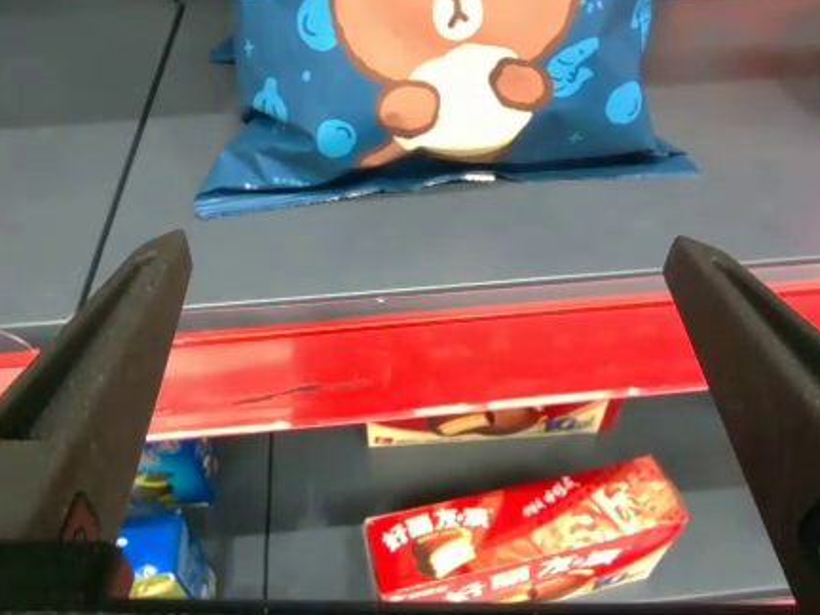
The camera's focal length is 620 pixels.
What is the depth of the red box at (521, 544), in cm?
48.2
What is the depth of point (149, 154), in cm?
29.6
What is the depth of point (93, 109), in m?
0.33
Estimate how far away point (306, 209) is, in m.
0.26
